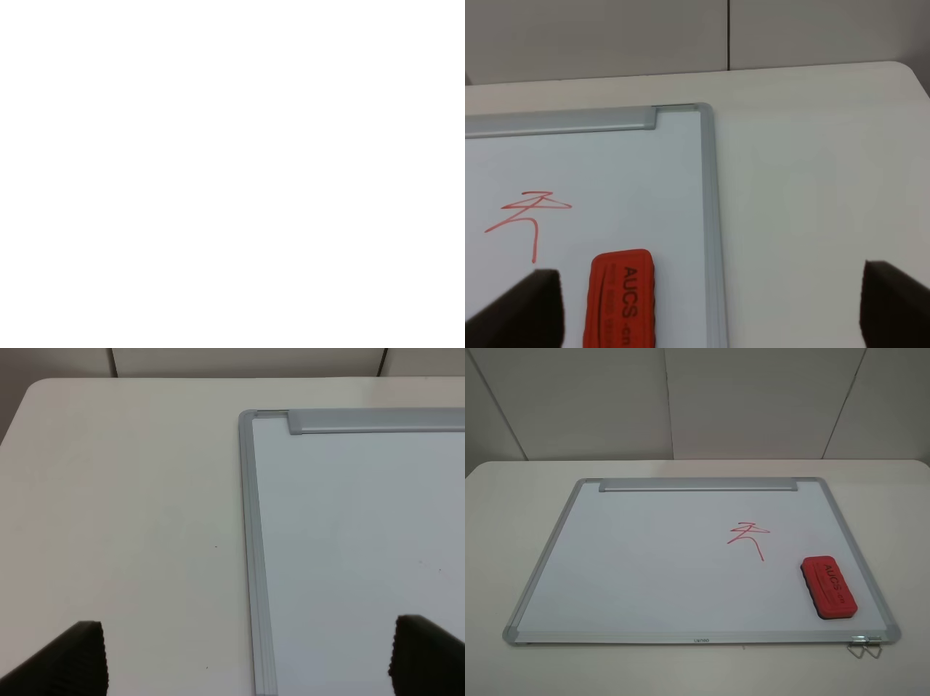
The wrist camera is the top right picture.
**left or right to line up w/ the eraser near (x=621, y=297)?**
Pretty sure it's left.

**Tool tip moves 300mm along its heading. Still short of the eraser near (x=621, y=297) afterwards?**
no

